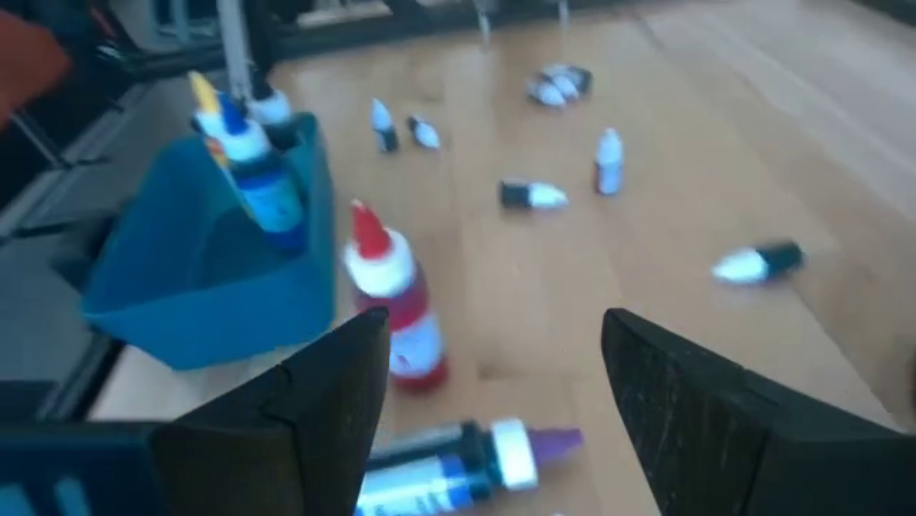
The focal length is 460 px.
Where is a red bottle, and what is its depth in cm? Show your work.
Location: (382, 267)
Endpoints: (357, 305), (426, 285)
Size in pixels = √((426 − 357)² + (305 − 285)²) = 72 px
Physical size ≈ 3.2 cm
Depth = focal length × physical size / size in pixels = 460 × 3.2 / 72 = 20.4 cm
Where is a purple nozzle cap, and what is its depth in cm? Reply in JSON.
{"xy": [554, 442], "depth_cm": 20.0}
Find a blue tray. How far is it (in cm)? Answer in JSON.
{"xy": [208, 298], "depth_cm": 23.4}
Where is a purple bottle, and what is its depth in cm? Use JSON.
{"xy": [444, 467], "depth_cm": 19.8}
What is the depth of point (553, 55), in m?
0.537
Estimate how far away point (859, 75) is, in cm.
41.5
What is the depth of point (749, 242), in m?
0.292
